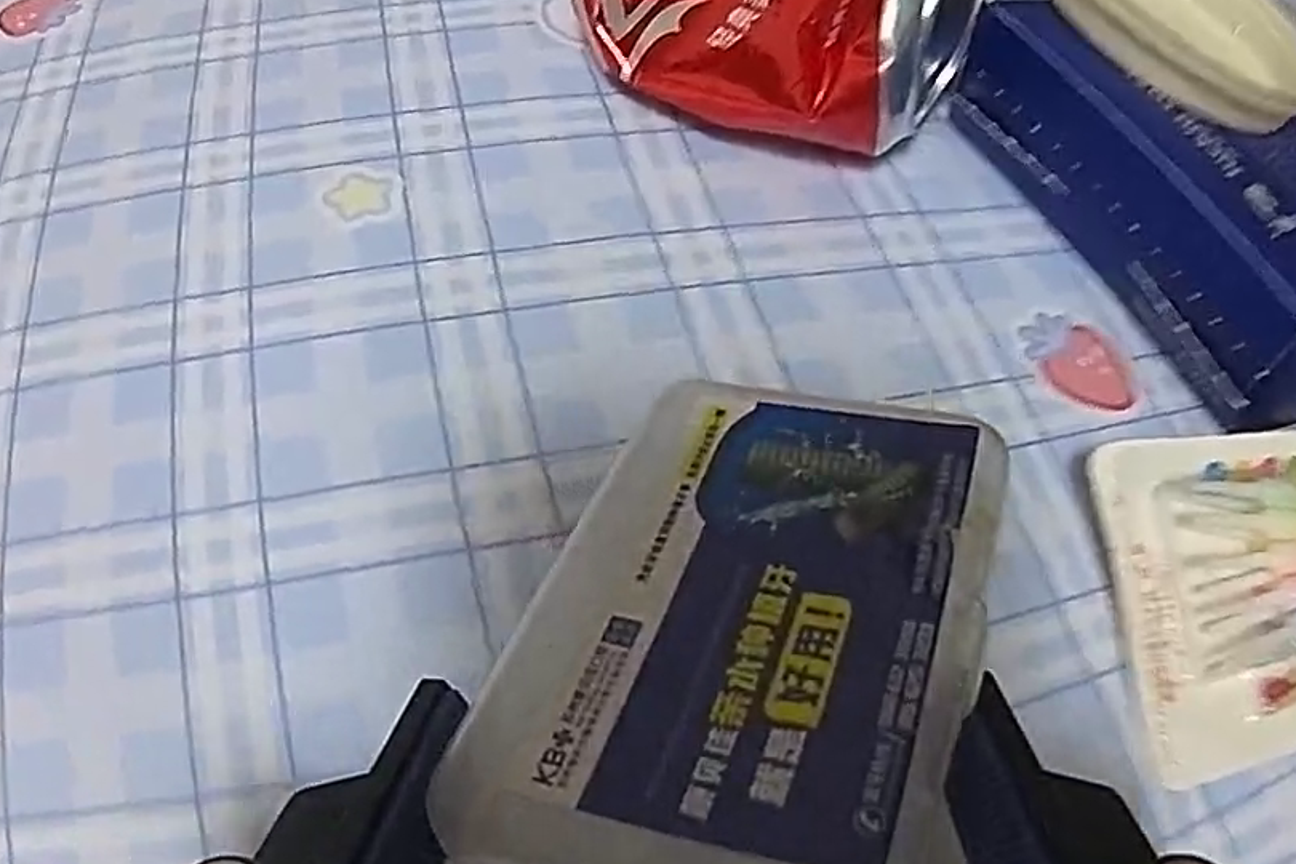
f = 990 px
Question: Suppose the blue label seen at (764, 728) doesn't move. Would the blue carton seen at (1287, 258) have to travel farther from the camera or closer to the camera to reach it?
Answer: closer

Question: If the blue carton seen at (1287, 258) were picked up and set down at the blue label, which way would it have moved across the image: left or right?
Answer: left

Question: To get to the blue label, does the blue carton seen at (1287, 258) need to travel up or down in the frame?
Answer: down

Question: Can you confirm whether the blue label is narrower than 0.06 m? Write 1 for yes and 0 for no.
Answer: 1

